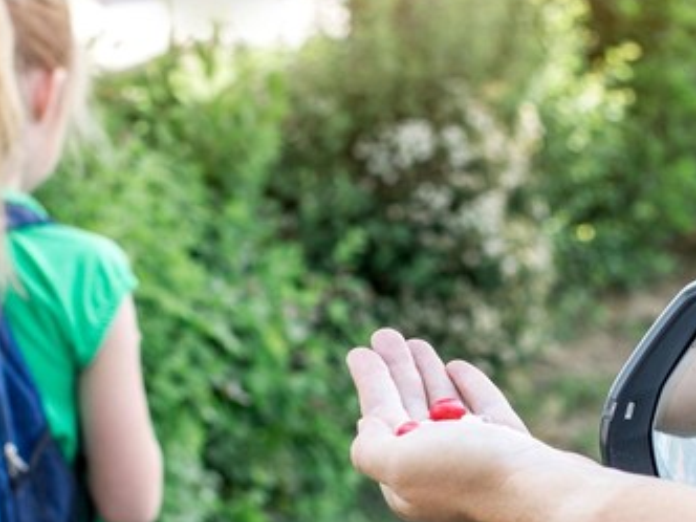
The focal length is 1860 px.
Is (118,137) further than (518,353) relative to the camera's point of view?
No

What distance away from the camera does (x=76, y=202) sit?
357 cm

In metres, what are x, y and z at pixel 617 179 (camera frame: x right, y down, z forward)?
(1.15, -0.35, 7.89)

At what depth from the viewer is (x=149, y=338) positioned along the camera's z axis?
11.4ft

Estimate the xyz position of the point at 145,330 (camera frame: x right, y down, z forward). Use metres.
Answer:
(-0.38, 0.13, 3.48)

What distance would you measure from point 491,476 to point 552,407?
18.6 feet

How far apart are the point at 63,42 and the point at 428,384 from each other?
1.48 metres

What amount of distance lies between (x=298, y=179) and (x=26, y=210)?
3781 millimetres

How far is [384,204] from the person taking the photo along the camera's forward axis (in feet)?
21.4

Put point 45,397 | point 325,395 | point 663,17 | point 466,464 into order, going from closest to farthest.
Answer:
point 466,464
point 45,397
point 325,395
point 663,17

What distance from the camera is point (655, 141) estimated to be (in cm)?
788

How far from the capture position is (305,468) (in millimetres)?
4330

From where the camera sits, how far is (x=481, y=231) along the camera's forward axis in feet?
20.9

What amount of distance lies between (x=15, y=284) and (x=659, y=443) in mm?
1358

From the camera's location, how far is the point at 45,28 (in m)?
2.70

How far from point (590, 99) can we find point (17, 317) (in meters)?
5.01

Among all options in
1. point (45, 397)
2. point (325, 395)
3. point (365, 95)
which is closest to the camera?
point (45, 397)

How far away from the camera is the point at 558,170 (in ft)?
23.1

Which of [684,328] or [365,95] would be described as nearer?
[684,328]

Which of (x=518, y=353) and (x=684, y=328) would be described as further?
(x=518, y=353)

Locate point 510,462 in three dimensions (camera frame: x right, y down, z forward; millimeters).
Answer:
(105, 130, 1194)

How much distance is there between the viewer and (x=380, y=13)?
6713mm

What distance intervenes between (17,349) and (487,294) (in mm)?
4117
